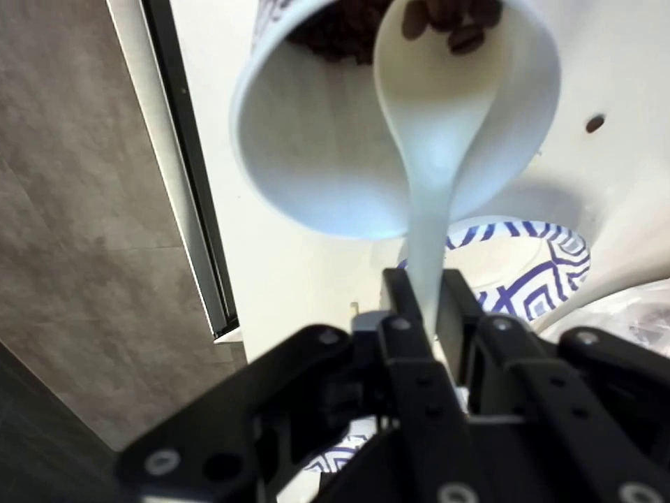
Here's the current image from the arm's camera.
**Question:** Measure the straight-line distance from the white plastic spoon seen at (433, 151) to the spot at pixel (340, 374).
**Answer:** 8.3 centimeters

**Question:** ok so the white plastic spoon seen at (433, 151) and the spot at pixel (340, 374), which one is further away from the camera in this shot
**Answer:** The white plastic spoon seen at (433, 151)

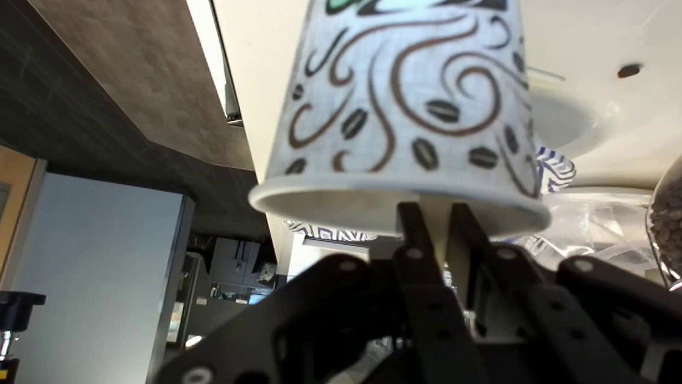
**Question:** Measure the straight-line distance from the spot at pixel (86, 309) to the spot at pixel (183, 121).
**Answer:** 264.5 centimeters

